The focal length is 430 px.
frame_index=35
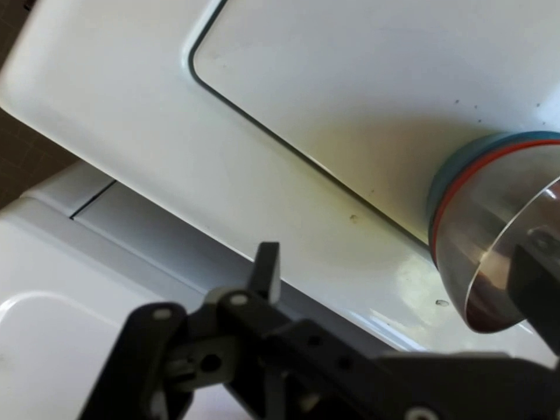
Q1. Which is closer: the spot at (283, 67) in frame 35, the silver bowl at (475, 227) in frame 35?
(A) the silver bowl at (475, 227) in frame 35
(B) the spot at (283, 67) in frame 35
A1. A

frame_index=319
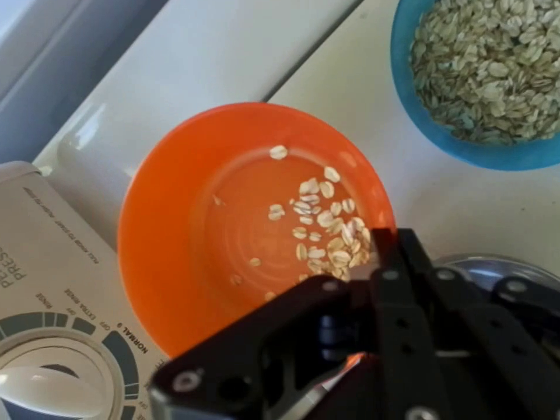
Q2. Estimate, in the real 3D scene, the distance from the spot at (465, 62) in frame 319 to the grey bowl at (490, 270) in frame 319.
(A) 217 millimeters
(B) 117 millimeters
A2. B

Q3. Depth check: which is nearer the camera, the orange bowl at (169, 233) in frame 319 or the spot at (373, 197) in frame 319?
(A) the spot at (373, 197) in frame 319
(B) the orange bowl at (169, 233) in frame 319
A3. A

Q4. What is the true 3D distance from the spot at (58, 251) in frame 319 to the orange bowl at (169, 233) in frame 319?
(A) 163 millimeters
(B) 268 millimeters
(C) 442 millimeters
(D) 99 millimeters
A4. D

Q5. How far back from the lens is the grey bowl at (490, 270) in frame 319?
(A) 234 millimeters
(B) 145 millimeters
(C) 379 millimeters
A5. A

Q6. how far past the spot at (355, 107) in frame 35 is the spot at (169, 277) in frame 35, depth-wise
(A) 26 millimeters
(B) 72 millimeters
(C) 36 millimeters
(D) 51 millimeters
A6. B

